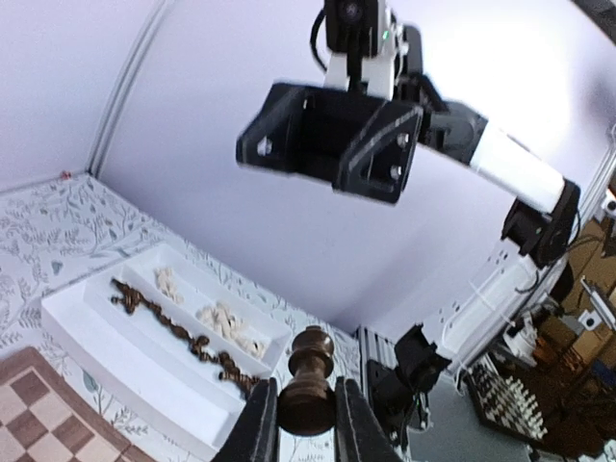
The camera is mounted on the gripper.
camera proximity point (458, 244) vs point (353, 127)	point (353, 127)
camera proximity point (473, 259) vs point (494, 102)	point (494, 102)
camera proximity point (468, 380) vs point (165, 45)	point (165, 45)
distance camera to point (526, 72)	51.9 centimetres
